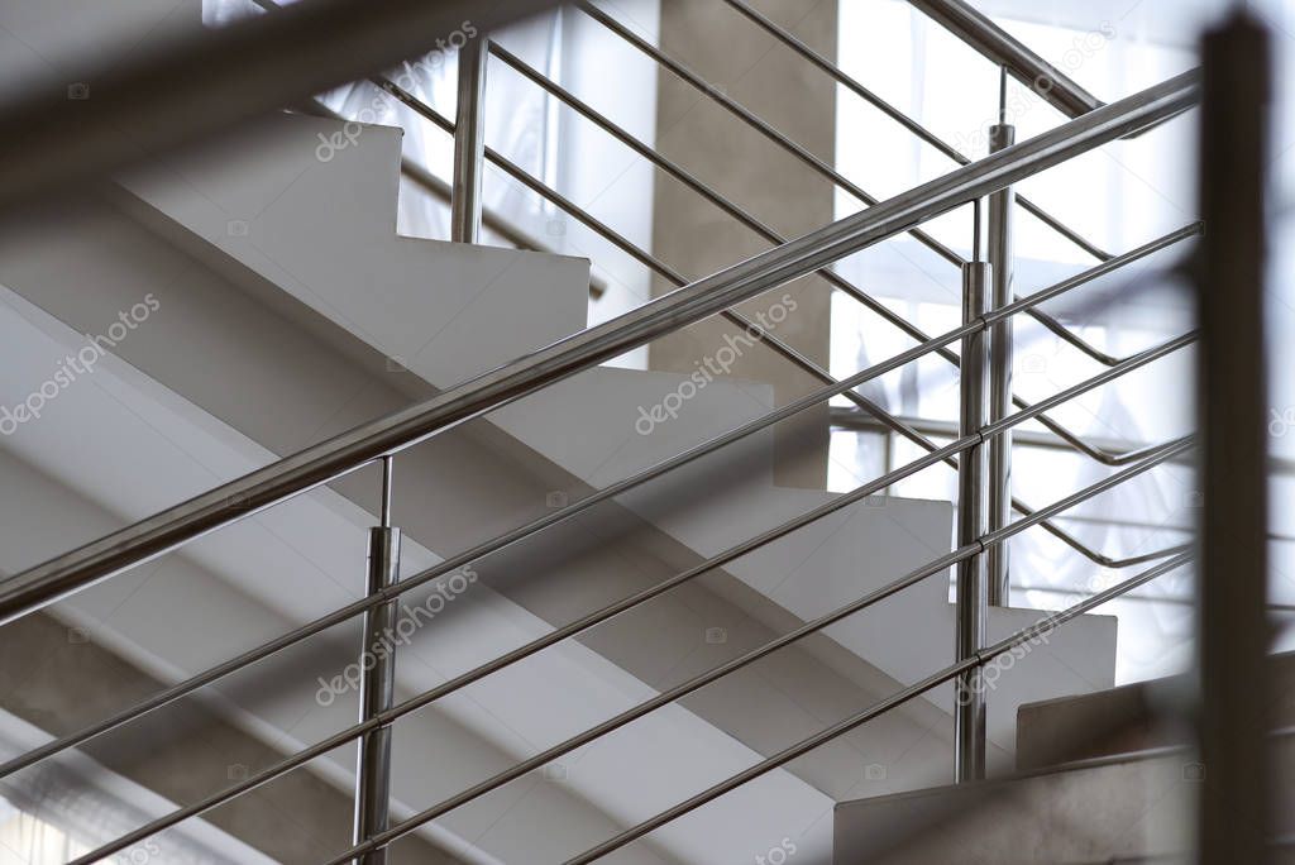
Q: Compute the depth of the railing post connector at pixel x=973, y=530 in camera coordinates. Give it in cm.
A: Relative to the camera, the railing post connector at pixel x=973, y=530 sits at a depth of 326.6 cm.
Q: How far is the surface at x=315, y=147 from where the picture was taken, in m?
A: The estimated depth of the surface at x=315, y=147 from the camera is 3.551 m.
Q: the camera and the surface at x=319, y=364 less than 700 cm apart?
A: yes
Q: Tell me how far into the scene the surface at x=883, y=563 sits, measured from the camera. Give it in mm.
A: Seen from the camera, the surface at x=883, y=563 lies at a depth of 3626 mm.
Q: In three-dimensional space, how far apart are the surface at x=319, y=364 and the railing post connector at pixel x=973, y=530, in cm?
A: The railing post connector at pixel x=973, y=530 lies at a distance from the surface at x=319, y=364 of about 122.5 cm.
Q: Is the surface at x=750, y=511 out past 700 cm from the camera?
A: no
